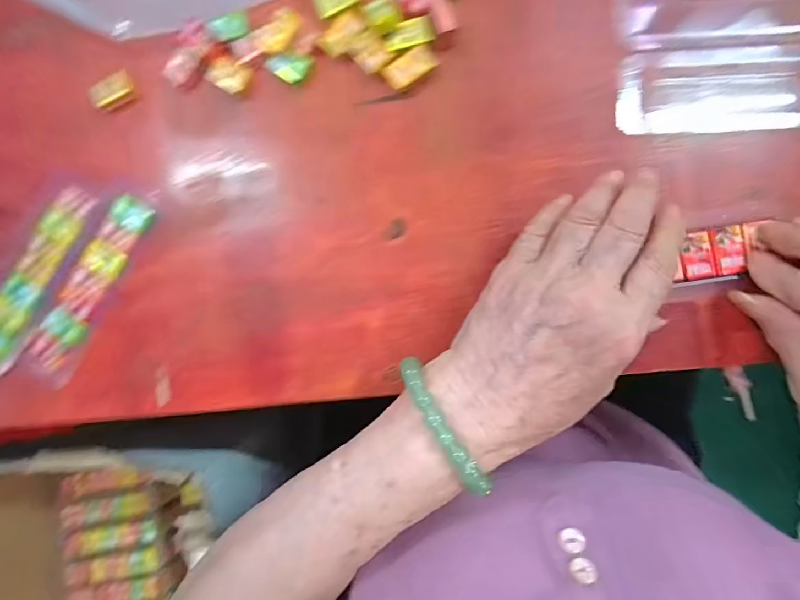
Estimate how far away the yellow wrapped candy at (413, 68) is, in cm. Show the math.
Endpoints: (387, 83), (432, 50)
Physical size ≈ 3.3 cm
Size in the image = sqrt((432 - 387)^2 + (83 - 50)^2) = 56 px
Focal length ≈ 430 px
Depth = focal length * physical size / size in the image = 430 * 3.3 / 56 = 25.3 cm
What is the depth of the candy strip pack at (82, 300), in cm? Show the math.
Endpoints: (134, 196), (39, 375)
Physical size ≈ 13.1 cm
Size in the image = sqrt((134 - 39)^2 + (375 - 196)^2) = 203 px
Depth = focal length * physical size / size in the image = 430 * 13.1 / 203 = 27.7 cm
